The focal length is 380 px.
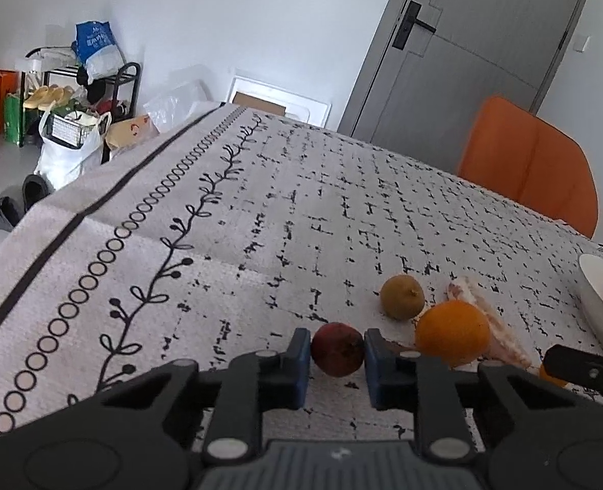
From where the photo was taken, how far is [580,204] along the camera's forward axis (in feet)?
2.541

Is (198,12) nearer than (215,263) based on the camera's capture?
No

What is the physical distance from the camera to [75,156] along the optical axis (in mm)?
1319

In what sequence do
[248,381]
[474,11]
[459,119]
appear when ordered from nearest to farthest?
1. [248,381]
2. [474,11]
3. [459,119]

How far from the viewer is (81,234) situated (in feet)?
0.636

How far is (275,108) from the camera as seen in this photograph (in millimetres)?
1614

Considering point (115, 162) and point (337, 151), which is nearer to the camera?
point (115, 162)

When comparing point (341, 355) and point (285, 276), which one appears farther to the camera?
point (285, 276)

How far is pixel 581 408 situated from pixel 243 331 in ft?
0.490

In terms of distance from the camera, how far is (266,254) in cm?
23.4

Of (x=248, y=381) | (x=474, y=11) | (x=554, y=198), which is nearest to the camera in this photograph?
(x=248, y=381)

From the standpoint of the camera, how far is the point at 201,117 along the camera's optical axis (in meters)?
0.425

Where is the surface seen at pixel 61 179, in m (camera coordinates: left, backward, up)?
(1.013, -1.349, 0.269)

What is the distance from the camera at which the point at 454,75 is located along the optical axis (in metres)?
1.509

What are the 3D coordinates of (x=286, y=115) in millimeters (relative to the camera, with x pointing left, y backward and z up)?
(76, -1658, 588)

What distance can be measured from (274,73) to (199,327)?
1629 millimetres

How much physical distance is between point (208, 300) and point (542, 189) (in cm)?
90.6

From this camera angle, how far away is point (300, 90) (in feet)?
5.321

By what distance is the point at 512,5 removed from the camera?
1284 mm

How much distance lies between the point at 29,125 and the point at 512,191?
2131mm

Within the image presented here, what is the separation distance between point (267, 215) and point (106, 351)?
154 millimetres

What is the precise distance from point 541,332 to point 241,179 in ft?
0.922

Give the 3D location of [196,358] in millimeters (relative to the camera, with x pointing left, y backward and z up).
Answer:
(47, -156, -49)
